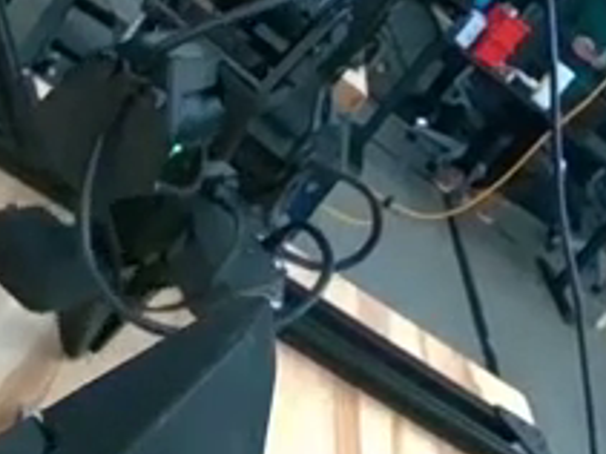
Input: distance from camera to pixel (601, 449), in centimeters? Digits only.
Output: 334.3
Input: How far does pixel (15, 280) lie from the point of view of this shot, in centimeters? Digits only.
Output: 47.9
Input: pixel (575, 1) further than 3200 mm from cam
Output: yep
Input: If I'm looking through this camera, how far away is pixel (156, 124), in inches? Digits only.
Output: 17.0
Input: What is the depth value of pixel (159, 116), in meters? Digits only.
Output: 0.430
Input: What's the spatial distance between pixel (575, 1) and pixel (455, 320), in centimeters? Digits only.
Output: 170.6
